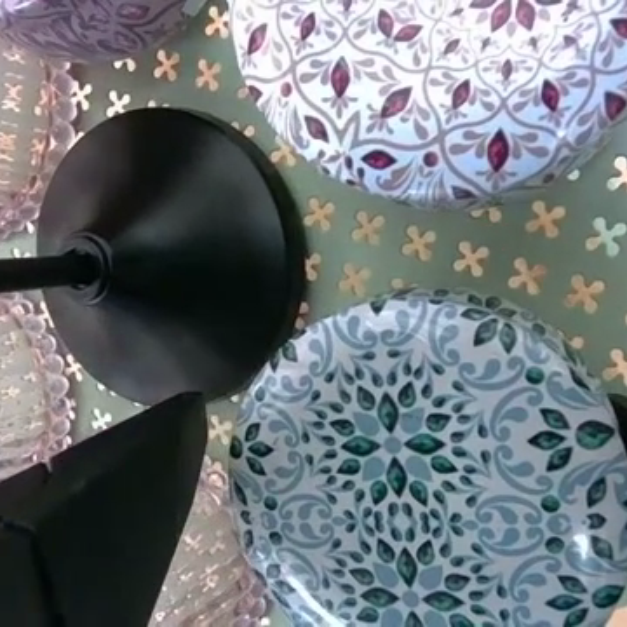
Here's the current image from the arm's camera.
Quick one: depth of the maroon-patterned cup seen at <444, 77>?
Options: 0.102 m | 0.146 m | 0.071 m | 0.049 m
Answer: 0.071 m
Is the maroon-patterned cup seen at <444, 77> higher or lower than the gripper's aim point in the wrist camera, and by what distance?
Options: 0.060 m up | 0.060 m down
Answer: 0.060 m up
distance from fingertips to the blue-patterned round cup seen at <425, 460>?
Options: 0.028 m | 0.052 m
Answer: 0.028 m
